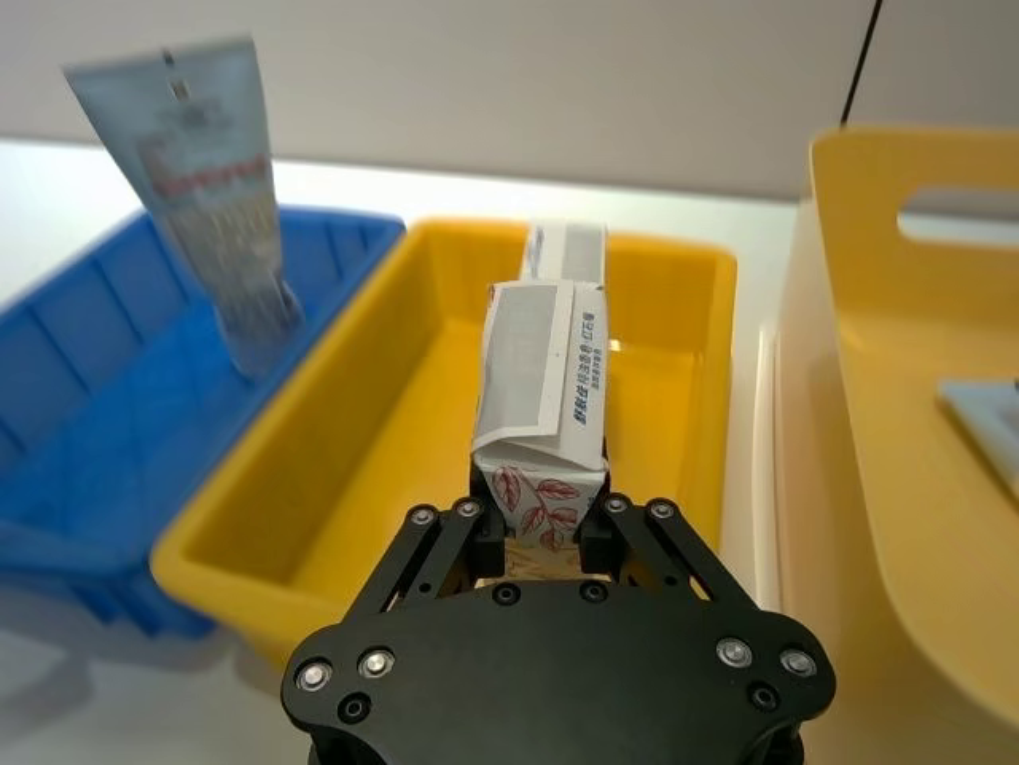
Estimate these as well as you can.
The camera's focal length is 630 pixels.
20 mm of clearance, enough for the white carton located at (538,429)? no
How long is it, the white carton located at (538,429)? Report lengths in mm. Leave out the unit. 70
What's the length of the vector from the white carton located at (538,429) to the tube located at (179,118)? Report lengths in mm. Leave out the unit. 213
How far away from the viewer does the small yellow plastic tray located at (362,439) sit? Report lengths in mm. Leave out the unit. 304
